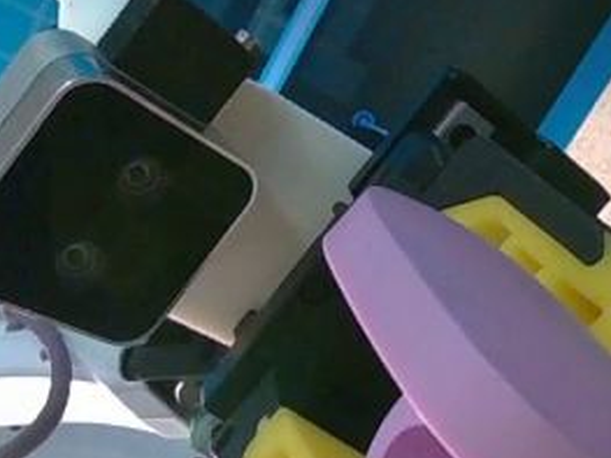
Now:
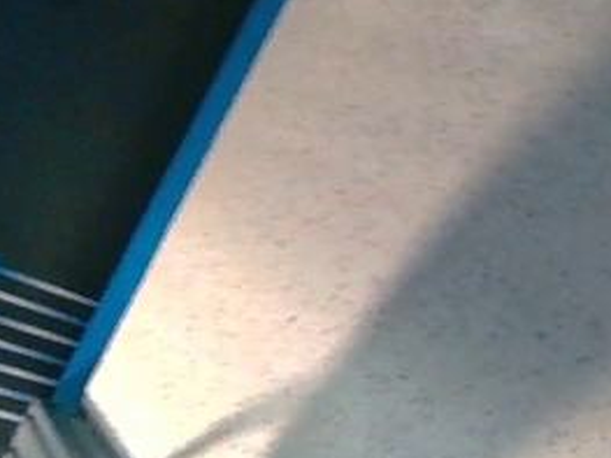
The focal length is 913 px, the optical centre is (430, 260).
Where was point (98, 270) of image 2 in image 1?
hidden
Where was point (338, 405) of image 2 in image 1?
out of view
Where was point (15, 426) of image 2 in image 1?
hidden
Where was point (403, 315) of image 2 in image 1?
out of view
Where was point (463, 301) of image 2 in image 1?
out of view
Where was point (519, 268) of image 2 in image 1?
out of view
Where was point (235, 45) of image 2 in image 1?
out of view
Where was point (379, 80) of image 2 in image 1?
out of view
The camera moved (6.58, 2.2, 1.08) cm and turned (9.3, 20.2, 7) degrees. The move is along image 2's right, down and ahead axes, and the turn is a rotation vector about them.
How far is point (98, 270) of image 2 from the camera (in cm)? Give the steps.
Same point in image 1: hidden, so can't triangulate
Depth by eye: about 73.8 cm
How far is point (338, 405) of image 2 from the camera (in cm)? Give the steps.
Same point in image 1: out of view, so can't triangulate
Depth by eye: about 46.8 cm
